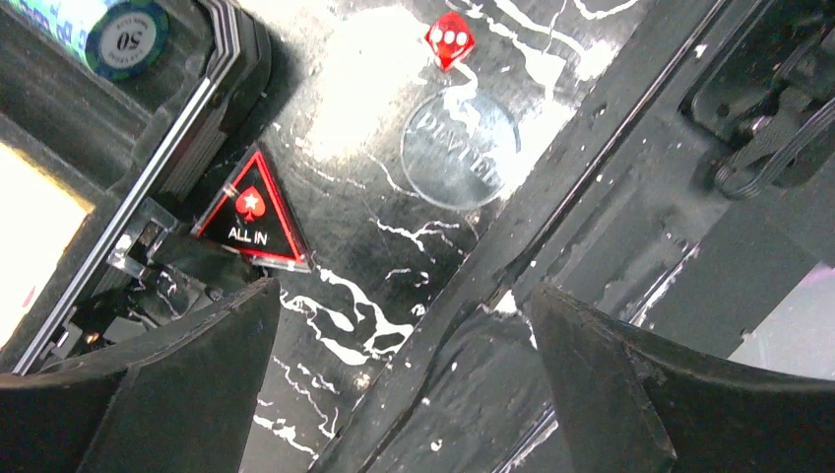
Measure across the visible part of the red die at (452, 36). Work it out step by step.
Real size ≈ 1.7 cm
Edge pixels: (434, 52), (466, 26)
Size in pixels = √((466 − 434)² + (52 − 26)²) = 41 px
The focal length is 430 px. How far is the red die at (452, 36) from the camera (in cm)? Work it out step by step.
Distance from the camera = focal length × real size / size in pixels = 430 × 1.7 / 41 = 17.8 cm
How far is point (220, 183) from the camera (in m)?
0.22
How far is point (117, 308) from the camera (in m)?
0.21
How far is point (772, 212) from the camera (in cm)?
20.9
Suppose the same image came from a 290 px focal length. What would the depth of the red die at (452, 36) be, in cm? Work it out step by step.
Distance from the camera = focal length × real size / size in pixels = 290 × 1.7 / 41 = 12.0 cm
